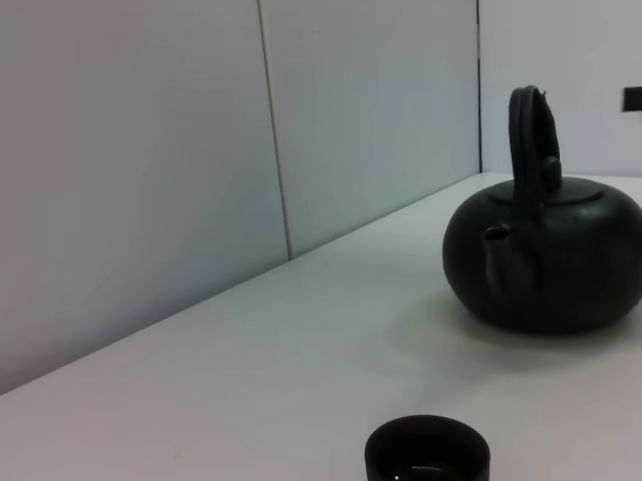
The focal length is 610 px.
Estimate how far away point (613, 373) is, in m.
0.347
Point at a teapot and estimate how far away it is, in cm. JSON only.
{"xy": [552, 261], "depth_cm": 36.2}
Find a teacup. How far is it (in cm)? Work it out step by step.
Location: (426, 456)
Edges: (365, 447), (488, 447)
Size in pixels = 488 - 365 = 123 px
Actual size: about 5.1 cm
Depth = focal length * actual size / size in pixels = 610 * 5.1 / 123 = 25.3 cm
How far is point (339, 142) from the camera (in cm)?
63.1
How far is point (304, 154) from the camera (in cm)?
59.5
